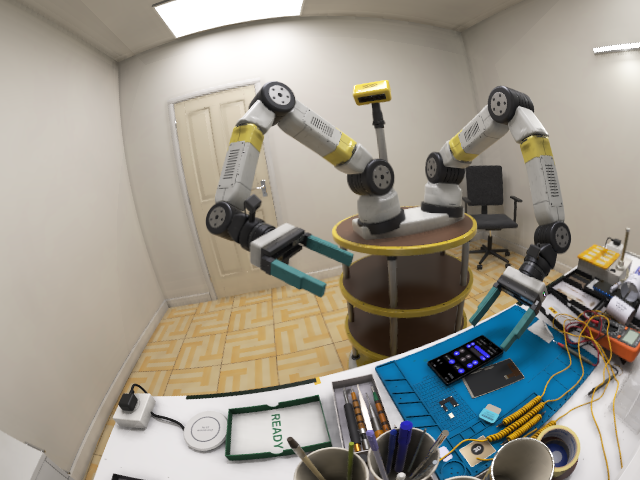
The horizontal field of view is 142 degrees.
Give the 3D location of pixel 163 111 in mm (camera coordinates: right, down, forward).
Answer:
(-1462, -1200, 1905)

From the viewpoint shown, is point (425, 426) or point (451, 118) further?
point (451, 118)

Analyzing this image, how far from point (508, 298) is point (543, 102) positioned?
1.843 metres

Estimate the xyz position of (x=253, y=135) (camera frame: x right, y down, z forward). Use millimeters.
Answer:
(-154, -242, 554)

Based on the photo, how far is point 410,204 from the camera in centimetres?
260.8

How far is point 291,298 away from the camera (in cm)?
234.5

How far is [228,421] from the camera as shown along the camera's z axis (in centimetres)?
37.7

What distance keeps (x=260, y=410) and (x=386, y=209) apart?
653 mm

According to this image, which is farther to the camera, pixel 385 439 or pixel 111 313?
pixel 111 313

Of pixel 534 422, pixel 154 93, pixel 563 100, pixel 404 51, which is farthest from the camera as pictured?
pixel 404 51

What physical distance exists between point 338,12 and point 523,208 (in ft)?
9.095

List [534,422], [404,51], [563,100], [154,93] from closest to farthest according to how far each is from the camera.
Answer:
1. [534,422]
2. [563,100]
3. [154,93]
4. [404,51]

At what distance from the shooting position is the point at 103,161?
1.568 m

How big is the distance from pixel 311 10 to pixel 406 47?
1.068m

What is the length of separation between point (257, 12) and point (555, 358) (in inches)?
110.48

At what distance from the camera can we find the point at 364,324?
3.697 ft

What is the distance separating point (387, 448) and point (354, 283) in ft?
2.590

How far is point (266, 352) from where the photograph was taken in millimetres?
1650

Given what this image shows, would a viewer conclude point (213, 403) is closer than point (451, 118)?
Yes

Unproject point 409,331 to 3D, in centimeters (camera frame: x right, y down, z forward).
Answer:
(38.3, 39.2, 101.7)

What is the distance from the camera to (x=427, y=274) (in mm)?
1003

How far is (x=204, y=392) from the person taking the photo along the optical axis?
1.299m

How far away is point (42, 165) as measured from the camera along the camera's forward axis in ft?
2.837
